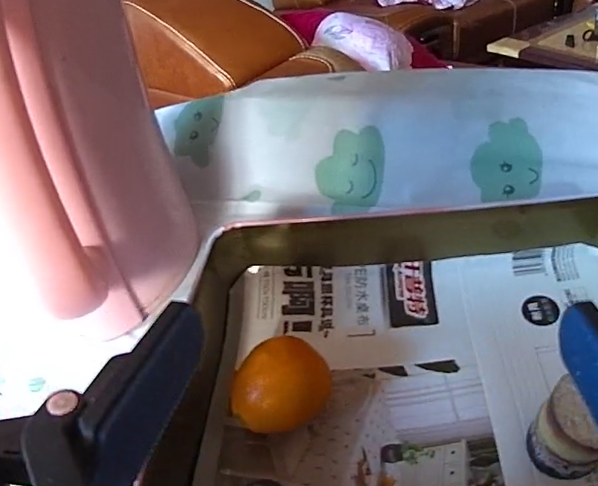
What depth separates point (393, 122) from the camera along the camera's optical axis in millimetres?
271

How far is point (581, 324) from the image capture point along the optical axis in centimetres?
9.0

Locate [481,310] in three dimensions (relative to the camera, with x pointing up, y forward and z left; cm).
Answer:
(-3.4, 20.2, -8.5)

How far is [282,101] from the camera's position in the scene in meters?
0.296

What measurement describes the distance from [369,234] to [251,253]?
5.8 centimetres

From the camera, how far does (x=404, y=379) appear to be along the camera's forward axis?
0.183 m

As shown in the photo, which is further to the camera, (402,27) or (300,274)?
(402,27)

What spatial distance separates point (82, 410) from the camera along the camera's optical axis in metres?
0.073

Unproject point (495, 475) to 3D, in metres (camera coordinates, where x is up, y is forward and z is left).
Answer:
(-0.088, 0.140, -0.067)

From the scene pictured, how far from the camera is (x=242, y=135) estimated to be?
0.305 m

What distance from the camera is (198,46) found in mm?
993

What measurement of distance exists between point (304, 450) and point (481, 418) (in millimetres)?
70

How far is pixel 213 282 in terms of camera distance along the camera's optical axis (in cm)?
20.3

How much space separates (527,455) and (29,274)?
19.2 cm

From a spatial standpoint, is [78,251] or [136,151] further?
[136,151]

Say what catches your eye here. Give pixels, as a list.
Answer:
- pink kettle (36, 118)

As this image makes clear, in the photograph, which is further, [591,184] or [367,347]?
[591,184]

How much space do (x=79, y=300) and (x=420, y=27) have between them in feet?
6.765
